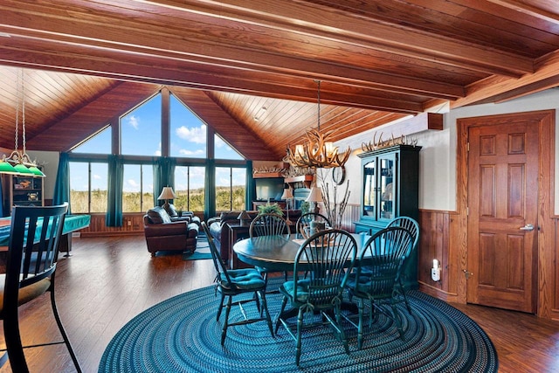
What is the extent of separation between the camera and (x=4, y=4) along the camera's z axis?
1650 millimetres

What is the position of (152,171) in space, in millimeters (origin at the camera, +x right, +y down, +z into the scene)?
(-3993, -467, 8414)

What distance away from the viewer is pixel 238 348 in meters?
2.20

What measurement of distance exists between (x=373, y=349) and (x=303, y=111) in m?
4.47

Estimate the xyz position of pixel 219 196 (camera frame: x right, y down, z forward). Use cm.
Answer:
(-204, 36, 915)

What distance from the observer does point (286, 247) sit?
105 inches

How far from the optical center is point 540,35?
6.66 feet

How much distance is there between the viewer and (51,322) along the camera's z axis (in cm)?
260

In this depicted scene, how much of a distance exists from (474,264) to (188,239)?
192 inches

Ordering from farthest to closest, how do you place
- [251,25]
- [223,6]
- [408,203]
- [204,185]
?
[204,185] → [408,203] → [251,25] → [223,6]

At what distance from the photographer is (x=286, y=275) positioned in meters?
3.56

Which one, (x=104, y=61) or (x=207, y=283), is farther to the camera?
(x=207, y=283)

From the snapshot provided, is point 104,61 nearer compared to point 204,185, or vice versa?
point 104,61

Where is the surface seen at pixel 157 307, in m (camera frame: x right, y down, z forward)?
(-1.35, 1.34, 2.97)

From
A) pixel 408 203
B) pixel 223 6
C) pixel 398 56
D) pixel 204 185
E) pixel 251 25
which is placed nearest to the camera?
pixel 223 6

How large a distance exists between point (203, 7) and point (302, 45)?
875mm

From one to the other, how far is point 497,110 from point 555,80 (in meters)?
0.63

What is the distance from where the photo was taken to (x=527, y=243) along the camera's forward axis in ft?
9.57

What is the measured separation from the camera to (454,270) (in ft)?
10.7

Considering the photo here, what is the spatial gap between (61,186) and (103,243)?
240 centimetres

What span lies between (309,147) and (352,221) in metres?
2.94

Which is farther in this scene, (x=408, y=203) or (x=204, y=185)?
(x=204, y=185)

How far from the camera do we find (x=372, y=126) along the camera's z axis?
4762 millimetres
